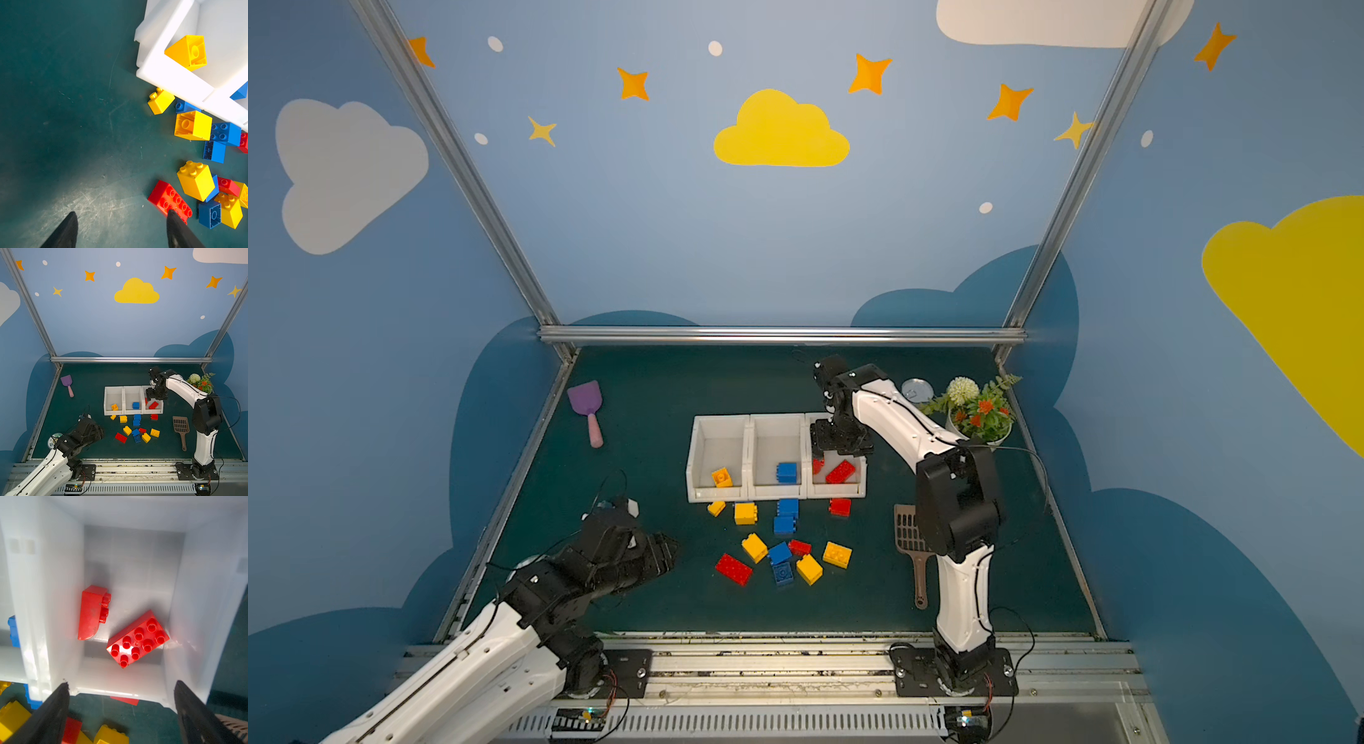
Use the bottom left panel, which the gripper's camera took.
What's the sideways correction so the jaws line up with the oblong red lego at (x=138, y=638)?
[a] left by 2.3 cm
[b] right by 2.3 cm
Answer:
b
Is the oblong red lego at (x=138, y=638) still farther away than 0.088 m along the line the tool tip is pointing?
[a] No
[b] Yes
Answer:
a
